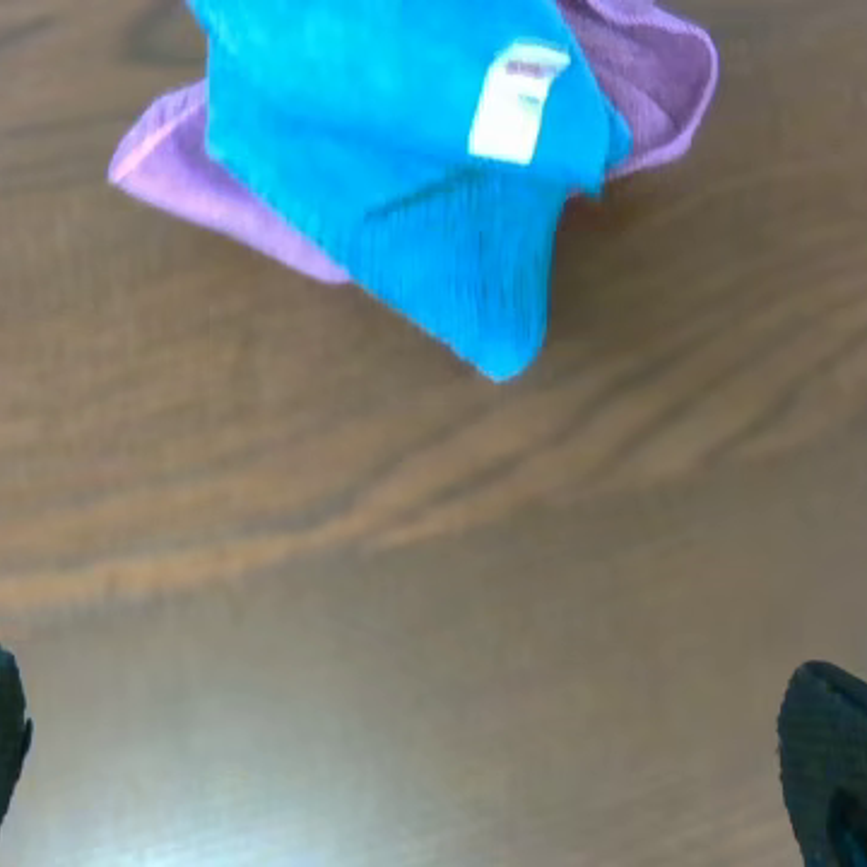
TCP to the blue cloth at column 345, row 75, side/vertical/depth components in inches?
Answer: left 0.7 in, then up 2.8 in, then forward 7.8 in
